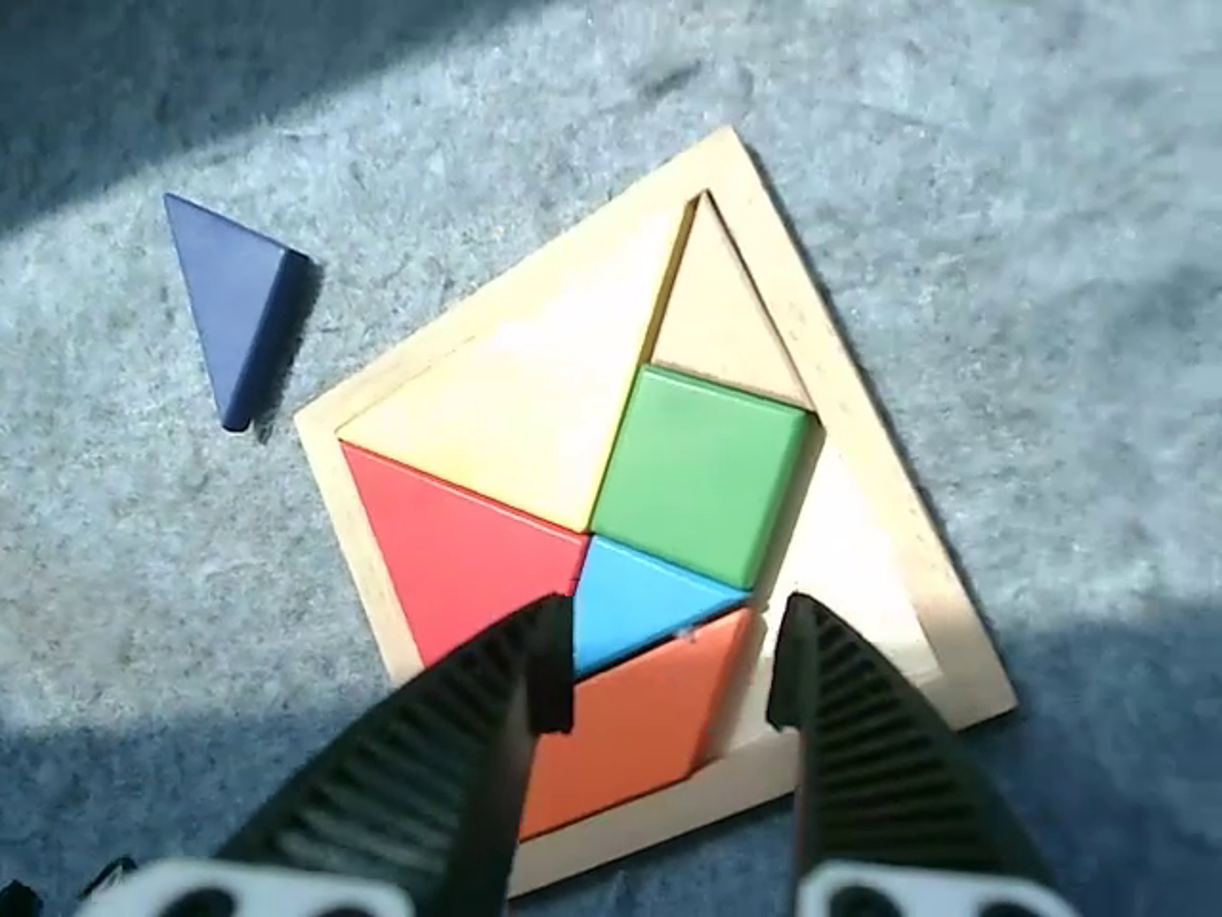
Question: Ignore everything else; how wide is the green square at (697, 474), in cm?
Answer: 3.6cm

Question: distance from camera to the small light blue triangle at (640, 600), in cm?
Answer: 17.4cm

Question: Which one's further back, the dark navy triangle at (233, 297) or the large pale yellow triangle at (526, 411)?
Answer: the dark navy triangle

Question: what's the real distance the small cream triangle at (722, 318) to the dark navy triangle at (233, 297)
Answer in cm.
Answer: 12.7cm

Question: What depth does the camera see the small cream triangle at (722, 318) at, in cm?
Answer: 17.0cm

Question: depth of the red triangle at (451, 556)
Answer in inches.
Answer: 7.5in

